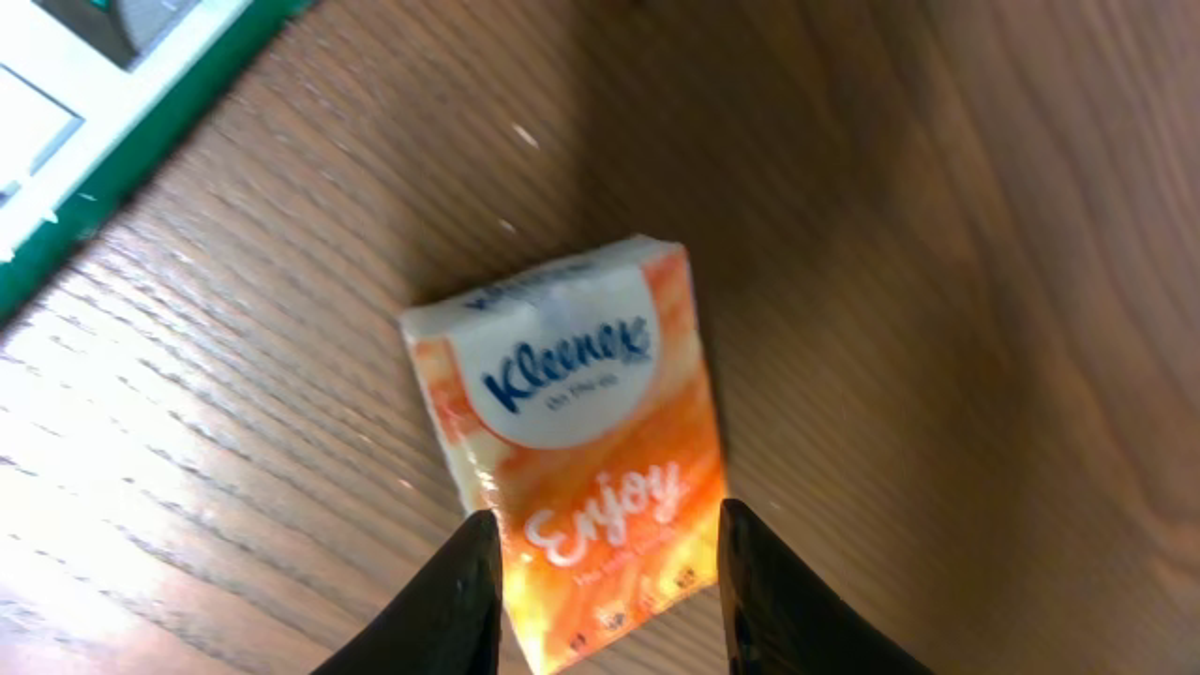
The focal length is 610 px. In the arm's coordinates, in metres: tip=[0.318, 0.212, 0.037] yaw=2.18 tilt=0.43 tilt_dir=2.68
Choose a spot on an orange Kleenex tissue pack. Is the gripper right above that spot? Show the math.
Orange Kleenex tissue pack: at (559, 357)
Spot straight below the gripper: (558, 507)
Offset right in the picture ≈ 0.001 m
Offset up in the picture ≈ 0.029 m
Picture right, in the arm's axes = (cos(yaw), sin(yaw)) = (cos(2.18), sin(2.18)) = (-0.572, 0.820)
Picture up, in the arm's axes = (-sin(yaw), cos(yaw)) = (-0.820, -0.572)
Move = offset right × picture right + offset up × picture up = 0.001 × (-0.572, 0.820) + 0.029 × (-0.820, -0.572) = (-0.024, -0.016) m
Target = tip + move = (0.318, 0.212) + (-0.024, -0.016) = (0.294, 0.196) m
Distance to move = √((-0.024)² + (-0.016)²) = 0.029 m
Lined up (within 0.02 m)? 0.029 ≥ 0.02, so no
